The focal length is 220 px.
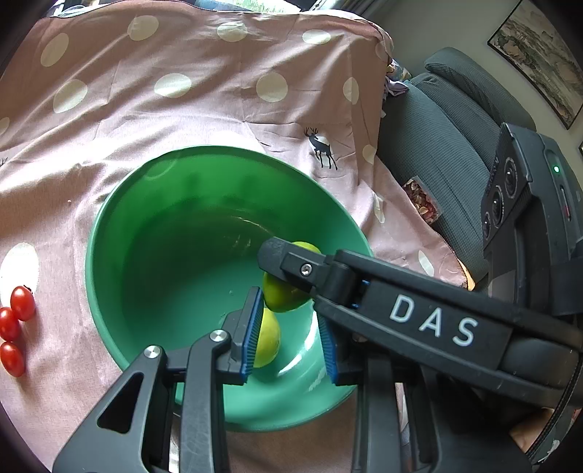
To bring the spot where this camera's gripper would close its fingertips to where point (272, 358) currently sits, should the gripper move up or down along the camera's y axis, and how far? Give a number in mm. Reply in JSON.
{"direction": "down", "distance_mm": 54}

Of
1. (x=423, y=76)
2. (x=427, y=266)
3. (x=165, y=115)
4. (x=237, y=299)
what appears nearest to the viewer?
(x=237, y=299)

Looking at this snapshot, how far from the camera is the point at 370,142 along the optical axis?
1.745ft

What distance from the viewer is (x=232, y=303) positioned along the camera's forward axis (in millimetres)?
182

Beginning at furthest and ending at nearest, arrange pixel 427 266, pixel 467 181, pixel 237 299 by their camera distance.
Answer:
1. pixel 467 181
2. pixel 427 266
3. pixel 237 299

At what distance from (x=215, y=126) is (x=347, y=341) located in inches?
14.04

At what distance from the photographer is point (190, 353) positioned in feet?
0.212

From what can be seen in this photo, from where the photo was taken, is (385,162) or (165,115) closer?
(165,115)

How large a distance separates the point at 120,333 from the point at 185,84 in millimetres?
404

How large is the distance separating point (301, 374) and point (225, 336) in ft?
0.359

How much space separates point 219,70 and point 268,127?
165mm

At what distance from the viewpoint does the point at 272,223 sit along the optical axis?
0.235 metres

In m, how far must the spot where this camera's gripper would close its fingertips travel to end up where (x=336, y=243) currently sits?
0.096

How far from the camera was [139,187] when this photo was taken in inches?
4.95

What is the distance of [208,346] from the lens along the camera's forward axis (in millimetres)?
69

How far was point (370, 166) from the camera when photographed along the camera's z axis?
1.686 ft

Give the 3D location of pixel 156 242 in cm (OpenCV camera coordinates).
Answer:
(-11.4, 0.4, 16.2)

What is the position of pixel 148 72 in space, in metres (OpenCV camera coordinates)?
(-0.257, -0.296, 0.251)

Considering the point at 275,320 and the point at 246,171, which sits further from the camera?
the point at 246,171

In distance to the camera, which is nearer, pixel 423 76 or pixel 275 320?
pixel 275 320

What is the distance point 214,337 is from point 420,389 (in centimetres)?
7.6

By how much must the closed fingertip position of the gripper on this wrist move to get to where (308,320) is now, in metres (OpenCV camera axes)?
(0.015, 0.042, 0.067)

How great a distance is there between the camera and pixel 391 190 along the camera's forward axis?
52.5 cm

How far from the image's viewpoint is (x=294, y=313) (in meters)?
0.199

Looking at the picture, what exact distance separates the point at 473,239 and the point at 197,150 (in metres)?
0.655

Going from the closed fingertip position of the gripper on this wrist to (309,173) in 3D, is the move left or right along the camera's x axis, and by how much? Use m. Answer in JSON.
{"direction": "right", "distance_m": 0.028}

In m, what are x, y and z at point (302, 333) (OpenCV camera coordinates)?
(0.009, 0.086, 0.189)
